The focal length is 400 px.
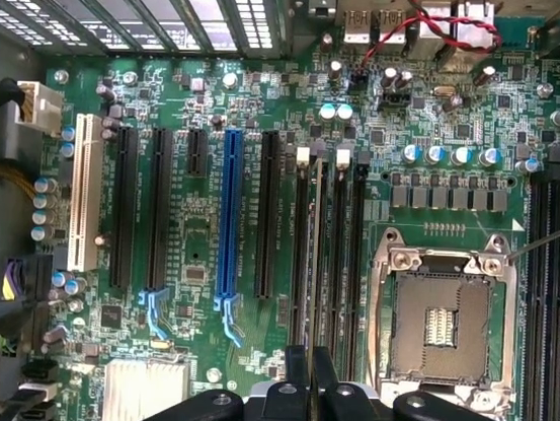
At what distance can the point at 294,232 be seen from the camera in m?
0.220

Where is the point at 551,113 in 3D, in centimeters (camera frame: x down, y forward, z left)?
(-5.2, 21.4, -14.6)

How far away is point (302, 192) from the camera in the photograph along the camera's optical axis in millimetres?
218

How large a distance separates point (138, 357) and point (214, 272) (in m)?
0.066

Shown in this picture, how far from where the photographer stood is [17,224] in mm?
221

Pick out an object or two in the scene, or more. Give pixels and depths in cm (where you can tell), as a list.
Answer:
- ram (315, 264)
- motherboard (195, 253): 22.5 cm

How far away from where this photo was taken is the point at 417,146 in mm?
218

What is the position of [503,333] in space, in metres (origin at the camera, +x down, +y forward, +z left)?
(0.065, 0.212, -0.119)

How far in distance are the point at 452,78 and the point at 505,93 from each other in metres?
0.030

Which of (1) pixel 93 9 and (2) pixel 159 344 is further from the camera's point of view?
(2) pixel 159 344

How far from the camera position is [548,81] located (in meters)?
0.214

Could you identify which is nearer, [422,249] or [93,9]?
[93,9]

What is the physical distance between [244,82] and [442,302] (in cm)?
16.2

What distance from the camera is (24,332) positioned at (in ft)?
0.682

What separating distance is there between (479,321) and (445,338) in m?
0.020

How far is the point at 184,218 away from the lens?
0.741 ft

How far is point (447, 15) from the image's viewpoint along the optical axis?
0.190 m
